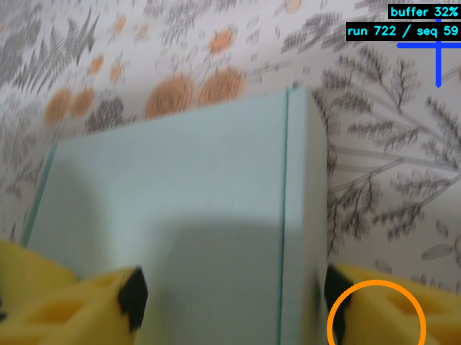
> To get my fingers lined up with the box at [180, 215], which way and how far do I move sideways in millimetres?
left: 21
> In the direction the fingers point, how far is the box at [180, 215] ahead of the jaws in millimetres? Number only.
23
